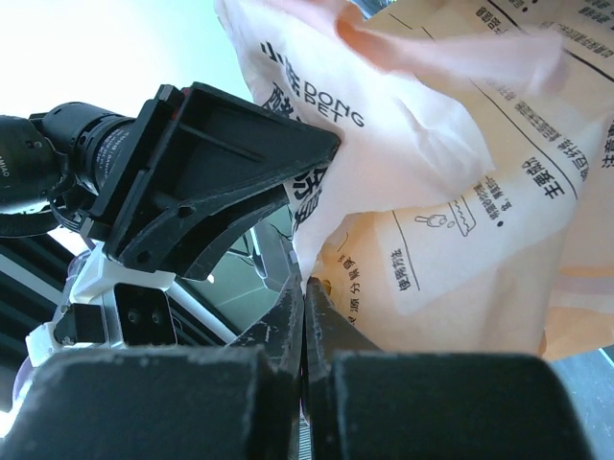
Prompt: How far are the spot at column 201, row 103 and the spot at column 541, row 57 from each other, in inches? Answer in JSON.
Response: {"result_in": 6.1}

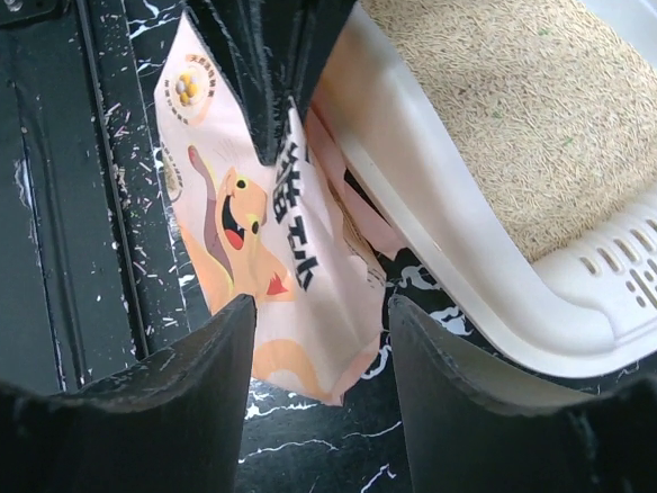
Prompt: How far are the spot at column 74, row 384 and the spot at column 614, row 320 from each other, in inches? Answer in JSON.
Response: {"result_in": 14.7}

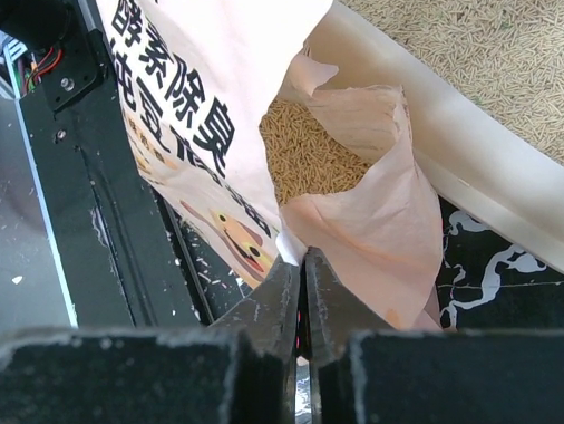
Prompt: How far are the spot at column 115, row 179 and the spot at column 88, row 294 from each other, in inches? Answer in JSON.
Response: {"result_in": 4.4}

